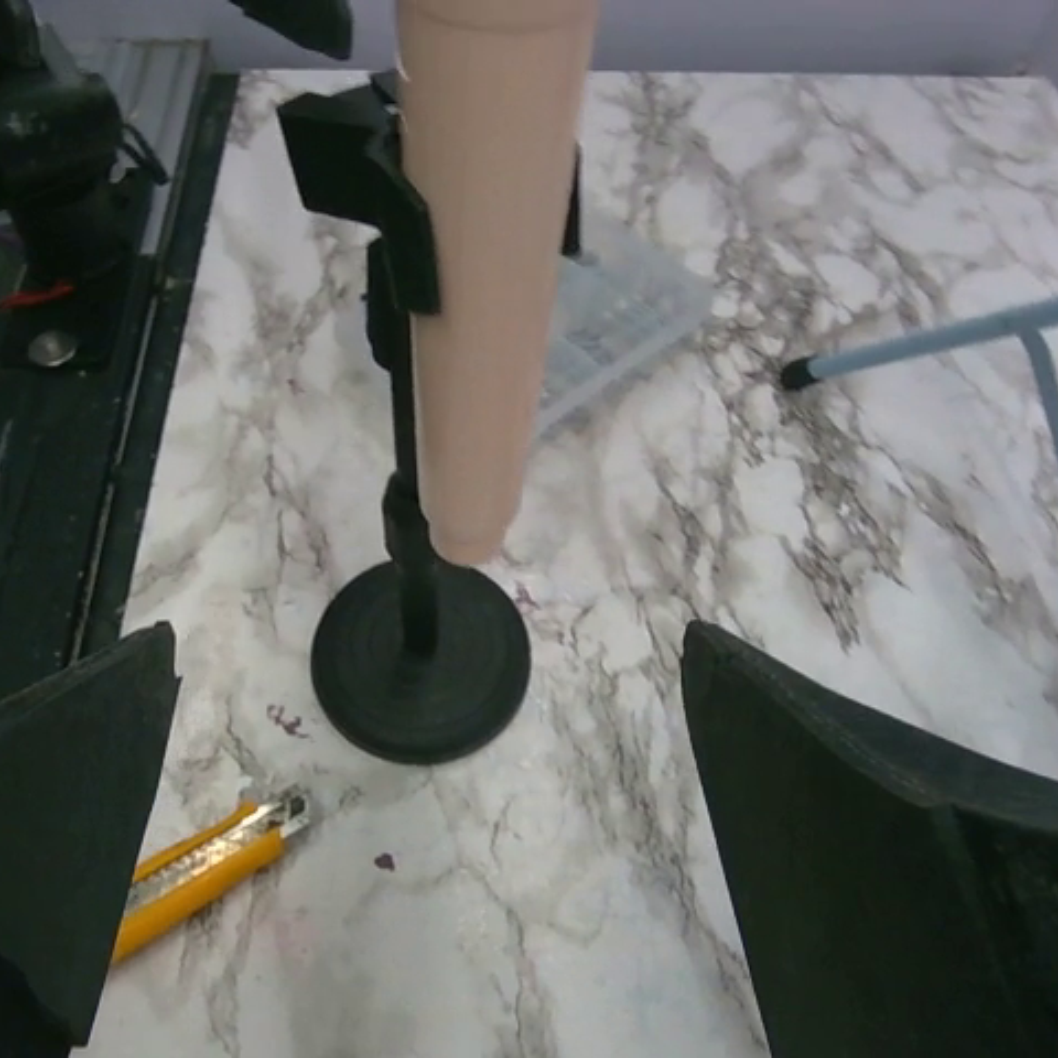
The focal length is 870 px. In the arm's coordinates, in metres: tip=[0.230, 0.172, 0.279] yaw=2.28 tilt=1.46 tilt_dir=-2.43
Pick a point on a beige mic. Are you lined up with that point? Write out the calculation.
Beige mic: pixel (492, 71)
Going straight down, the gripper lands at: (422, 930)
Error right in the image ≈ 0.010 m
Error up in the image ≈ 0.075 m
Image right, in the arm's axes = (cos(yaw), sin(yaw)) = (cos(2.28), sin(2.28)) = (-0.651, 0.759)
Image up, in the arm's axes = (-sin(yaw), cos(yaw)) = (-0.759, -0.651)
Move = error right × image right + error up × image up = 0.010 × (-0.651, 0.759) + 0.075 × (-0.759, -0.651) = (-0.063, -0.041) m
Goal = tip + move = (0.230, 0.172) + (-0.063, -0.041) = (0.167, 0.131) m
Length of the move = √((-0.063)² + (-0.041)²) = 0.075 m
Lined up (within 0.02 m)? 0.075 ≥ 0.02, so no
